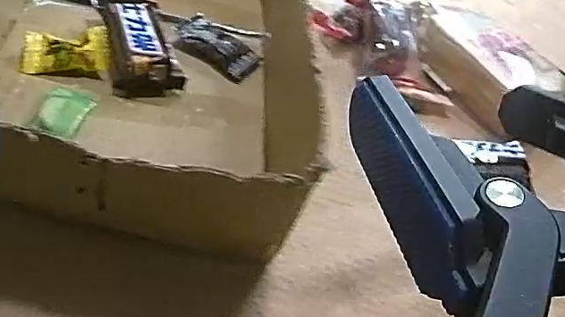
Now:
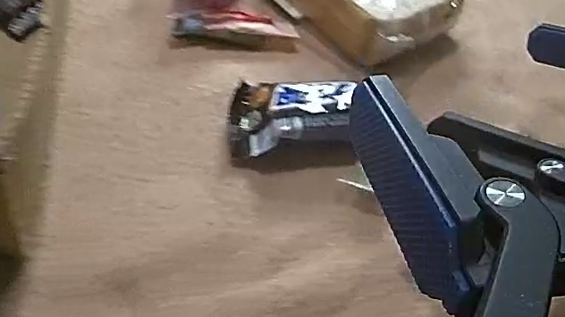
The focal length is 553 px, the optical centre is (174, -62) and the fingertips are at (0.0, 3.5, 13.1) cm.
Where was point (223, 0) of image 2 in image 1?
[395, 69]
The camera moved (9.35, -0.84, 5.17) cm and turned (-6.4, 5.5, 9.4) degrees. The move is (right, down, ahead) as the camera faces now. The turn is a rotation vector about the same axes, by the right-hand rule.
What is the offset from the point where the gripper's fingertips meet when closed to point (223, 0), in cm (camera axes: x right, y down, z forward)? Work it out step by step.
In image 1: (395, 69)
Lens distortion: too large to triangulate
Depth by eye ≈ 29.2 cm
Right of the camera = (x - centre x) × depth / focal length = (223 - 174) × 29.2 / 553 = 2.6 cm
Down from the camera = (y - centre y) × depth / focal length = (0 - (-62)) × 29.2 / 553 = 3.3 cm
Offset = (right, down, depth) - fingertips = (2.6, 3.3, 29.2) - (0.0, 3.5, 13.1) = (2.6, -0.2, 16.1) cm
Would the fingertips close on that exact spot? no
